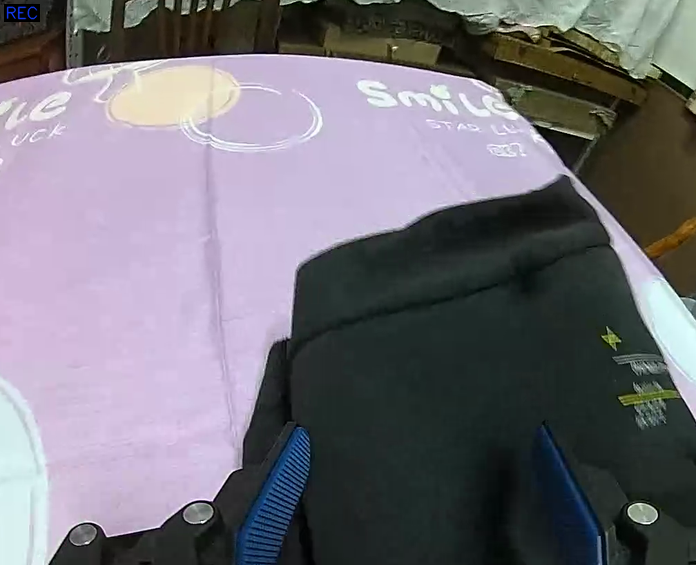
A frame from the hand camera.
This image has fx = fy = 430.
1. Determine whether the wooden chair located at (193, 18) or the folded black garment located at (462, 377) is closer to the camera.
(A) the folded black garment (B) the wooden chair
A
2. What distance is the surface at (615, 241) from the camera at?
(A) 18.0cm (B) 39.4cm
B
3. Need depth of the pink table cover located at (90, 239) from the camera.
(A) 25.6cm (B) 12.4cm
A
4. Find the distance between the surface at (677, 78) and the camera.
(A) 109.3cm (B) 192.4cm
A
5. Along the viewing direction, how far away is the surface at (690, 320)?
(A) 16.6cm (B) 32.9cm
B
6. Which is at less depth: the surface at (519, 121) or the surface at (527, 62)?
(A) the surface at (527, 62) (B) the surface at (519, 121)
B
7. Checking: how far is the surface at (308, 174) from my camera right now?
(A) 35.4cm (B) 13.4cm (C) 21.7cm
A
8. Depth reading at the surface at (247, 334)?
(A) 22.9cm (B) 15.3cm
A
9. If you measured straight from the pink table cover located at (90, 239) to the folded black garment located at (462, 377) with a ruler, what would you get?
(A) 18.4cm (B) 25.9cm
B
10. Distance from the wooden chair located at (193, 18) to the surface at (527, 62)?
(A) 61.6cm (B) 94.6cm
B
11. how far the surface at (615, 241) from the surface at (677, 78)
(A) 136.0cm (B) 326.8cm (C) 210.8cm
A
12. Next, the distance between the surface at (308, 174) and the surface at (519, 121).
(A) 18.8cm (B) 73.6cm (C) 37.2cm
C
